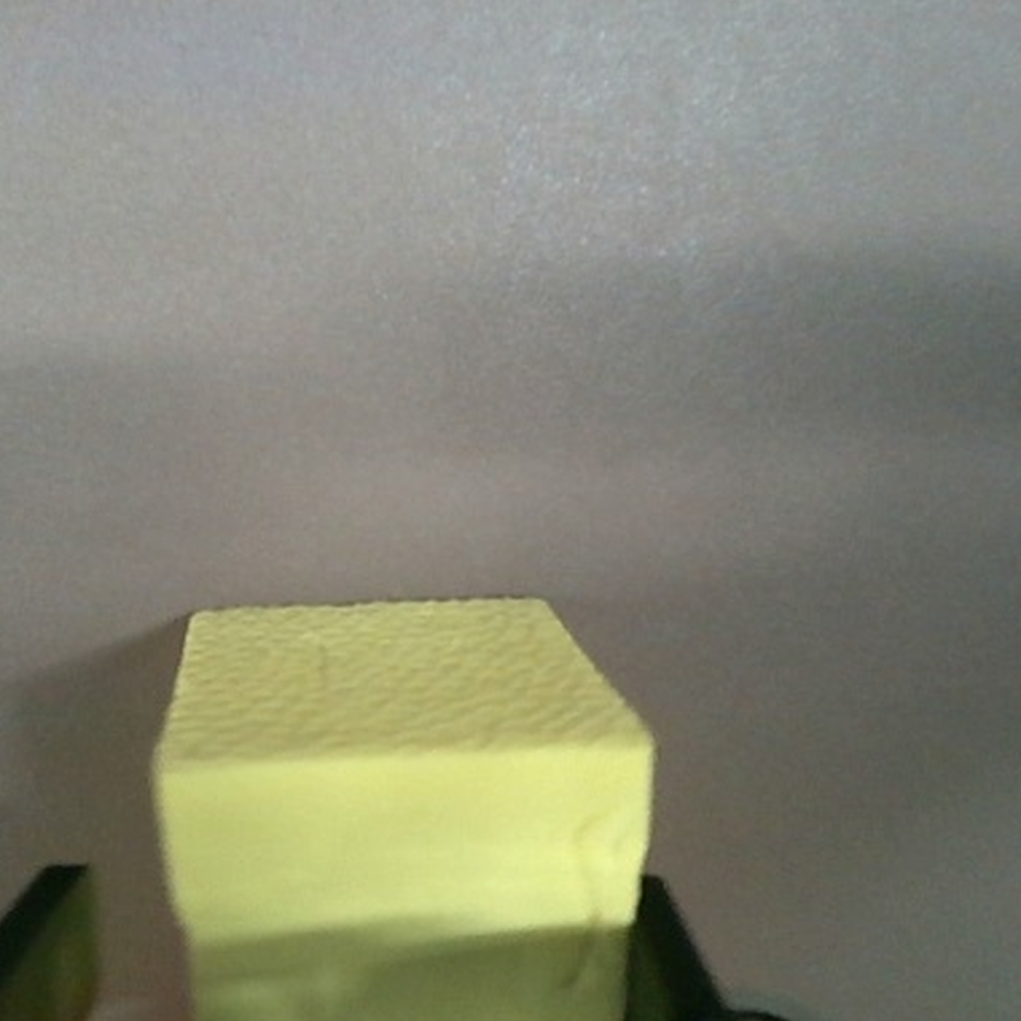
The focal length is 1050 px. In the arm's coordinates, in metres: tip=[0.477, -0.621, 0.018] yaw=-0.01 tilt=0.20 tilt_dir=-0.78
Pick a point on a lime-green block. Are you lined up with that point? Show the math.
Lime-green block: pixel (404, 780)
Spot straight below the gripper: (354, 942)
Offset right in the picture ≈ 0.005 m
Offset up in the picture ≈ 0.044 m
Picture right, in the arm's axes = (cos(yaw), sin(yaw)) = (cos(-0.01), sin(-0.01)) = (1.000, -0.010)
Picture up, in the arm's axes = (-sin(yaw), cos(yaw)) = (0.010, 1.000)
Move = offset right × picture right + offset up × picture up = 0.005 × (1.000, -0.010) + 0.044 × (0.010, 1.000) = (0.005, 0.044) m
Goal = tip + move = (0.477, -0.621) + (0.005, 0.044) = (0.482, -0.577) m
Length of the move = √(0.005² + 0.044²) = 0.044 m
Lined up (within 0.02 m)? 0.044 ≥ 0.02, so no
